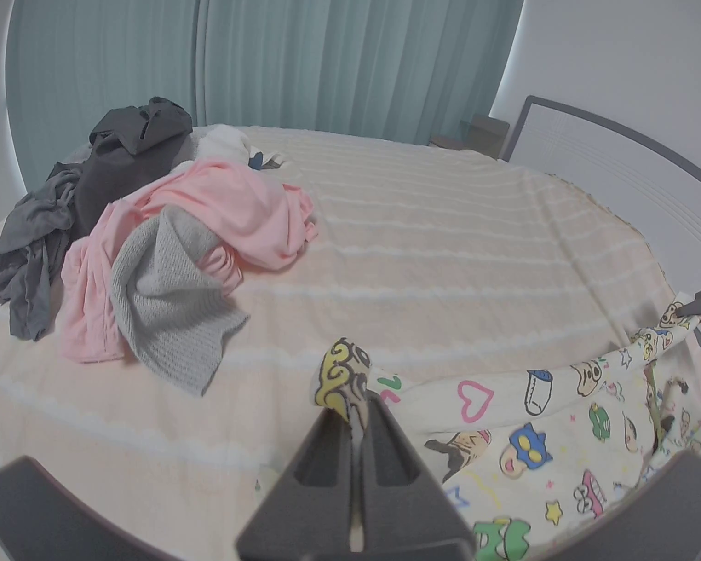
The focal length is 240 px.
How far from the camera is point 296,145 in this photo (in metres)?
0.684

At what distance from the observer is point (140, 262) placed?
0.145m

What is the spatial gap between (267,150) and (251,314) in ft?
1.874

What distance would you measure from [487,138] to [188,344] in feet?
5.501

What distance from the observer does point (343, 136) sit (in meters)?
0.915

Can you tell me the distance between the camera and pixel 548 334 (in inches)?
9.56

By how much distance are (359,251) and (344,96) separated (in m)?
1.203

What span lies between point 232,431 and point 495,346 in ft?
0.814

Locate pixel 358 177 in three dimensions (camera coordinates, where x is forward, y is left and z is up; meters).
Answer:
(0.525, -0.018, 0.238)

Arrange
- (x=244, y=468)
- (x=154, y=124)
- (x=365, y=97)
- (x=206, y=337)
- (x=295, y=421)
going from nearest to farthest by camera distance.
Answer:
(x=244, y=468) < (x=295, y=421) < (x=206, y=337) < (x=154, y=124) < (x=365, y=97)

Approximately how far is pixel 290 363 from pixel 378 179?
1.599ft

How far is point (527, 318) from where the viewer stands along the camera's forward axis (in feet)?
0.855

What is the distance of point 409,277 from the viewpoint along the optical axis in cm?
28.4

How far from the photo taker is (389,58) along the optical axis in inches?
36.95

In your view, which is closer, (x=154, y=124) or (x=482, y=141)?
(x=154, y=124)

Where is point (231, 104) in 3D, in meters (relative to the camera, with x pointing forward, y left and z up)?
(0.973, 0.623, 0.902)

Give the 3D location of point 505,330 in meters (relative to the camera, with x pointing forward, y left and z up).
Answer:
(0.240, -0.176, -0.058)

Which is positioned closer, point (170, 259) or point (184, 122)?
point (170, 259)

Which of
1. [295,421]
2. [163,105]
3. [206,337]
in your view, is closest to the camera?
[295,421]

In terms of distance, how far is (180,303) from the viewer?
0.159 metres

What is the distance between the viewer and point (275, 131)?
0.831 metres

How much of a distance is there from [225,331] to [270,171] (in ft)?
1.324

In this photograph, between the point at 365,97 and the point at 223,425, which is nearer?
the point at 223,425
